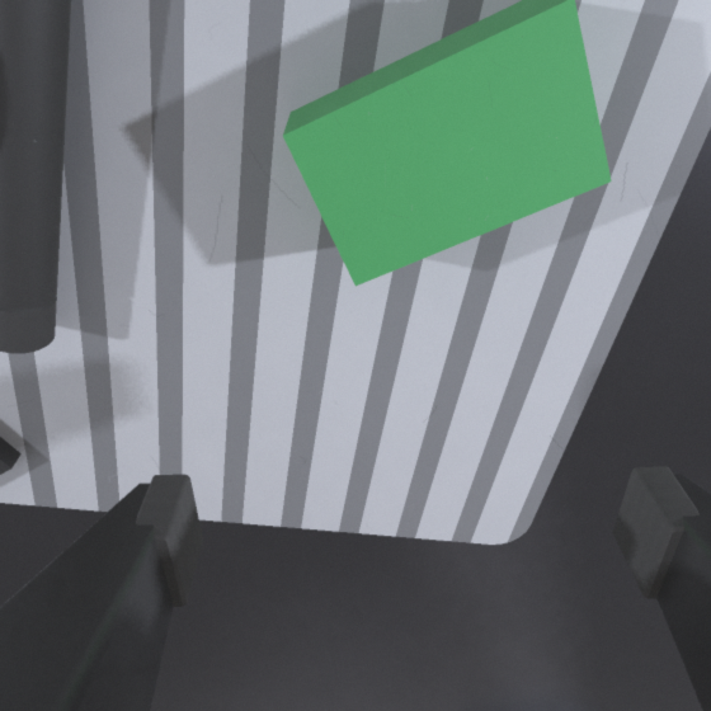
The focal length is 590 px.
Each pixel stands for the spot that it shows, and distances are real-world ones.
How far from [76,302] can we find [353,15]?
0.10 metres

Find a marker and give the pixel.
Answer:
(31, 166)

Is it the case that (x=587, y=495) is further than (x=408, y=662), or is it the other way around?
(x=408, y=662)

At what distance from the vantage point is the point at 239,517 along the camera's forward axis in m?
0.21

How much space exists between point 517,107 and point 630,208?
0.06m

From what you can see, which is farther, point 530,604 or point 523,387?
point 530,604

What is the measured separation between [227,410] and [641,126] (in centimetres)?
13.8

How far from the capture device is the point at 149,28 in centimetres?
13.0

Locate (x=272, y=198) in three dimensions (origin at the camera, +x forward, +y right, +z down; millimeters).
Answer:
(150, -21, -40)

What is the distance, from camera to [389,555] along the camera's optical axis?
0.738 feet

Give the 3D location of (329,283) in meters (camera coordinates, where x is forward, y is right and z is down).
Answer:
(0.163, -0.007, -0.020)

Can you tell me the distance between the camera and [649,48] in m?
0.14

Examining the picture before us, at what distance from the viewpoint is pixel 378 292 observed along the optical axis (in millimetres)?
165

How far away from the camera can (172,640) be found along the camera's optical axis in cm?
25.0

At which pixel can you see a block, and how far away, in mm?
[453,139], 119 mm

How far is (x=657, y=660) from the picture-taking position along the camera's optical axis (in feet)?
0.88

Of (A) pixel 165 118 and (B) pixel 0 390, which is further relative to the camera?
(B) pixel 0 390

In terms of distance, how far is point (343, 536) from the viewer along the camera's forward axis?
0.717ft

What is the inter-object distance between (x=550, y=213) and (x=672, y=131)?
33 mm
